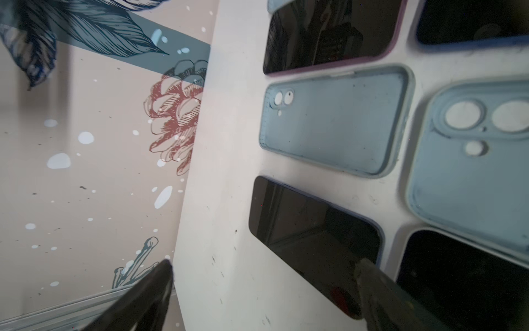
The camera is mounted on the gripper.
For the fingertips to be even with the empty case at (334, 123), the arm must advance 10cm.
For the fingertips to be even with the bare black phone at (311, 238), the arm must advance 6cm.
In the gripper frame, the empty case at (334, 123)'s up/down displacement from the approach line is 4cm up.
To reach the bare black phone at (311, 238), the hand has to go right.
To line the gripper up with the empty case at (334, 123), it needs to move 6cm right.
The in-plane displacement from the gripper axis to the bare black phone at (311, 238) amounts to 4cm right and 5cm down.
